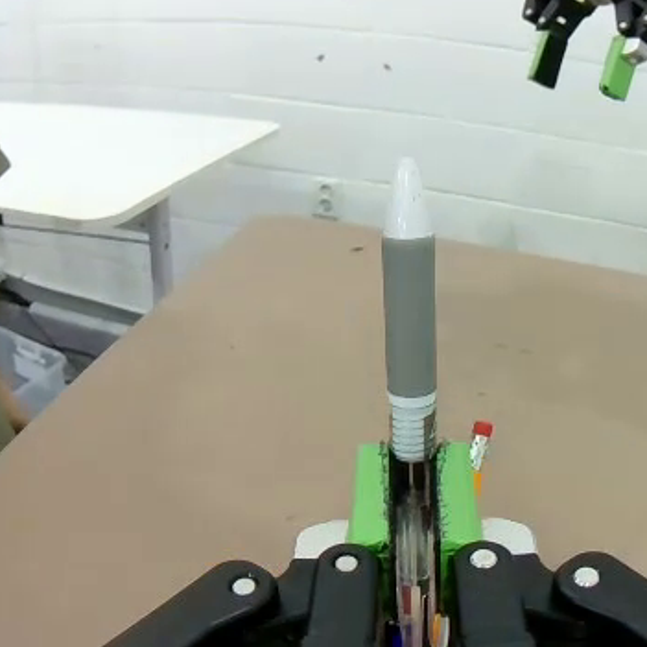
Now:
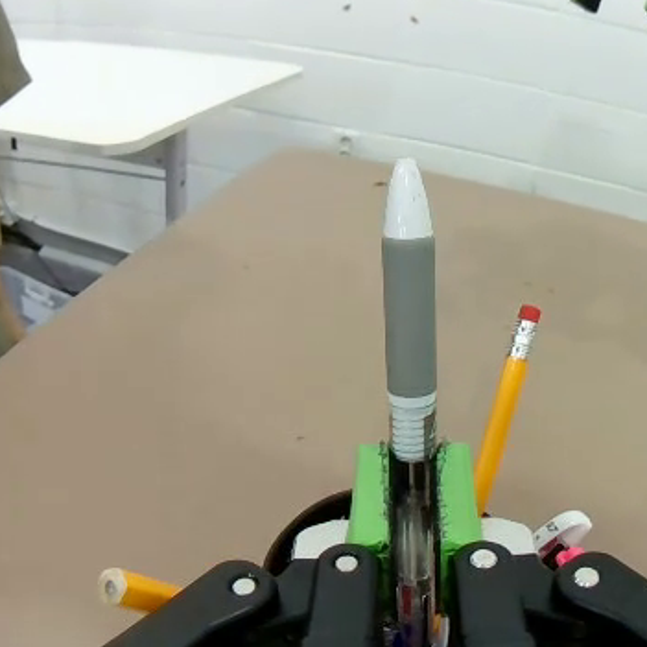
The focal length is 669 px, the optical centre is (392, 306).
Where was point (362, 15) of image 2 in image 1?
[335, 64]
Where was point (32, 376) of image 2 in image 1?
[29, 465]
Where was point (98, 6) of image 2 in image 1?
[76, 64]
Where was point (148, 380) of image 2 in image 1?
[138, 465]
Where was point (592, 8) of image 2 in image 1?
[549, 84]
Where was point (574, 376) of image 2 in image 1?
[541, 439]
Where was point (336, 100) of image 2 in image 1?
[314, 149]
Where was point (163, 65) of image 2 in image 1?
[141, 128]
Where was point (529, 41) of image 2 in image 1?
[501, 82]
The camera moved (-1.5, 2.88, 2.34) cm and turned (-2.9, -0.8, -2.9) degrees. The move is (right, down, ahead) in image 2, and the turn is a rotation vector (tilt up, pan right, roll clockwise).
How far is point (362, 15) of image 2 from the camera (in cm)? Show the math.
In image 1: (335, 64)
Lens distortion: too large to triangulate
Depth by eye ≈ 162.9 cm
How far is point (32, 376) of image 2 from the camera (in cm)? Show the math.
In image 1: (29, 465)
Lens distortion: too large to triangulate
Depth by eye ≈ 36.8 cm
